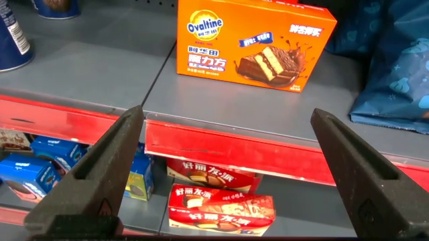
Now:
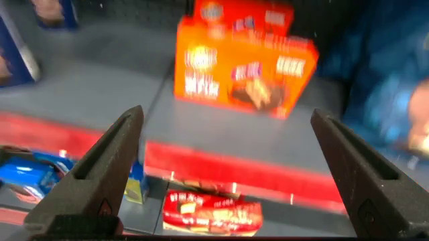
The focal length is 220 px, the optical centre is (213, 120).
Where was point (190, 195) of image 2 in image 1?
[197, 190]
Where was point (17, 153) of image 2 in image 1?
[17, 151]
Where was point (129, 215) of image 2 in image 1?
[133, 213]
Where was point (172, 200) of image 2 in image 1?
[178, 194]
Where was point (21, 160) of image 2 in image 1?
[20, 156]
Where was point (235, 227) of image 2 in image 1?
[246, 222]
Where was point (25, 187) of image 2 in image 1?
[24, 184]
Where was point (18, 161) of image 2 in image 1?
[16, 157]
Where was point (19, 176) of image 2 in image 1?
[18, 172]
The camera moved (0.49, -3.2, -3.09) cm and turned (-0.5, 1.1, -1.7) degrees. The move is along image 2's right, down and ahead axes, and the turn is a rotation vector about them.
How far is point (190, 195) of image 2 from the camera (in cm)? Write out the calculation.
Same point in image 1: (197, 190)
Lens distortion: small
With the camera's turn undone = (197, 190) rotated by (0.5, -1.1, 1.7) degrees = (191, 187)
Disparity in y = 187 - 195 = -8 px, too small to triangulate
Depth ≈ 57.2 cm
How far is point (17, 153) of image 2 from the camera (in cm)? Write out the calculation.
Same point in image 1: (17, 151)
Lens distortion: small
With the camera's turn undone = (17, 151) rotated by (0.5, -1.1, 1.7) degrees = (9, 144)
Disparity in y = 144 - 153 = -9 px, too small to triangulate
Depth ≈ 67.0 cm
